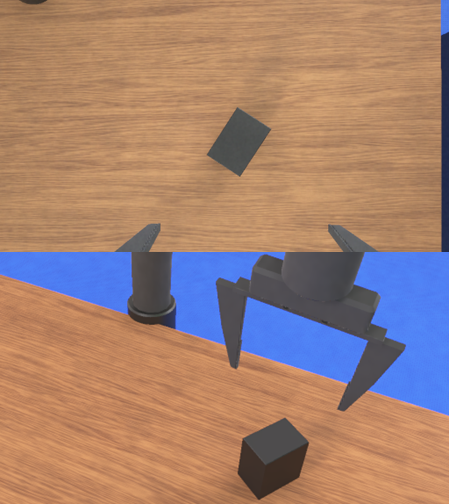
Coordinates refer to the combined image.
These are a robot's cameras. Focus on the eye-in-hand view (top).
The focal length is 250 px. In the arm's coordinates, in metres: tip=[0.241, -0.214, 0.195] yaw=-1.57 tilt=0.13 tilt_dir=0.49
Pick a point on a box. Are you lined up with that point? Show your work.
Box: at (238, 142)
Going straight down, the gripper lands at: (244, 170)
Error right in the image ≈ -0.008 m
Error up in the image ≈ 0.048 m
Image right, in the arm's axes = (cos(yaw), sin(yaw)) = (cos(-1.57), sin(-1.57)) = (0.001, -1.000)
Image up, in the arm's axes = (-sin(yaw), cos(yaw)) = (1.000, 0.001)
Move = error right × image right + error up × image up = -0.008 × (0.001, -1.000) + 0.048 × (1.000, 0.001) = (0.048, 0.008) m
Goal = tip + move = (0.241, -0.214) + (0.048, 0.008) = (0.289, -0.206) m
Distance to move = √(0.048² + 0.008²) = 0.049 m
Lined up (within 0.02 m)? 0.049 ≥ 0.02, so no
